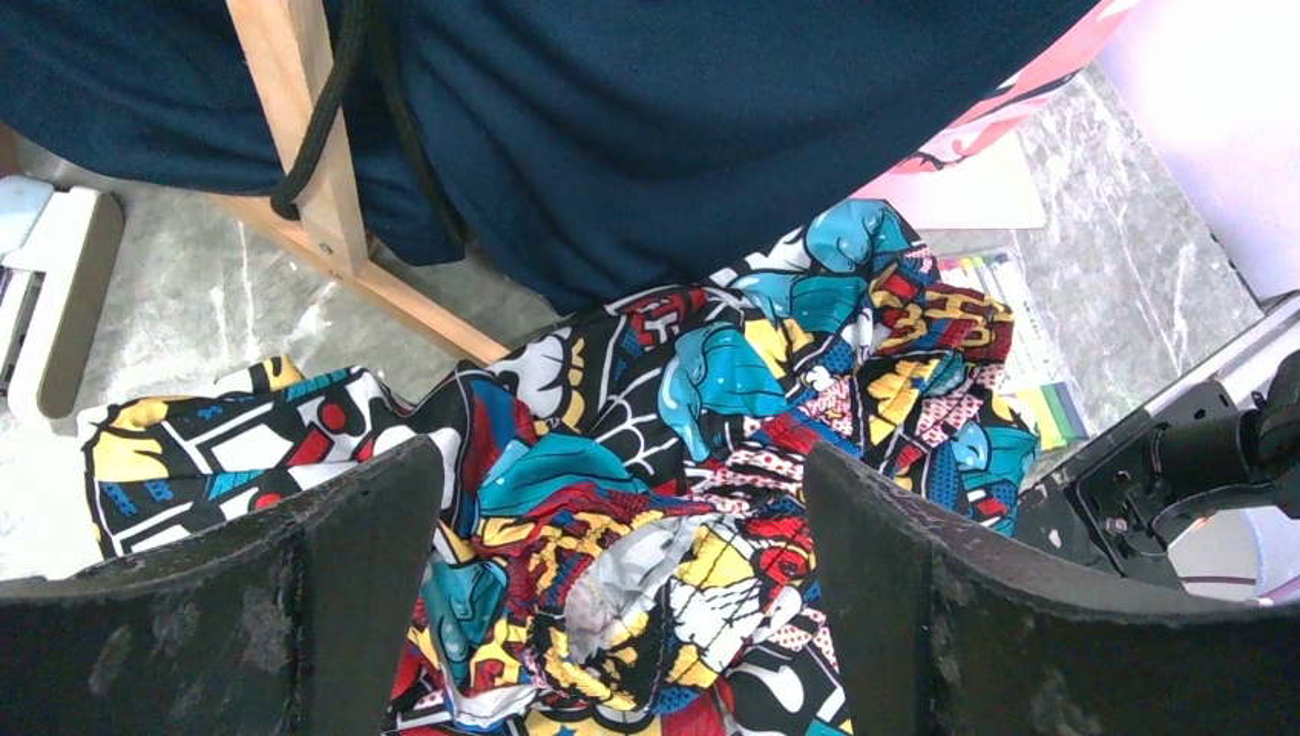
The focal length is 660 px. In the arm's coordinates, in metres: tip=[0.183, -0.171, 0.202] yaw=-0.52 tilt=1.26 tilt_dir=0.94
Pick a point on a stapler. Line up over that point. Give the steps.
Stapler: pixel (60, 226)
Going straight down, the gripper lands at: (525, 522)
Error right in the picture ≈ -0.201 m
Error up in the picture ≈ 0.118 m
Picture right, in the arm's axes = (cos(yaw), sin(yaw)) = (cos(-0.52), sin(-0.52)) = (0.868, -0.497)
Picture up, in the arm's axes = (-sin(yaw), cos(yaw)) = (0.497, 0.868)
Move = error right × picture right + error up × picture up = -0.201 × (0.868, -0.497) + 0.118 × (0.497, 0.868) = (-0.116, 0.202) m
Target = tip + move = (0.183, -0.171) + (-0.116, 0.202) = (0.067, 0.031) m
Length of the move = √((-0.116)² + 0.202²) = 0.233 m
Lined up already (within 0.02 m)? 0.233 ≥ 0.02, so no
